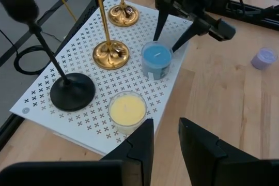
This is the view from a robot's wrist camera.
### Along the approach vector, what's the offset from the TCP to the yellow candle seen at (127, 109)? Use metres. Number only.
0.102

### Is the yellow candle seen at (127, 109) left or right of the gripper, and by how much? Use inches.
left by 1.5

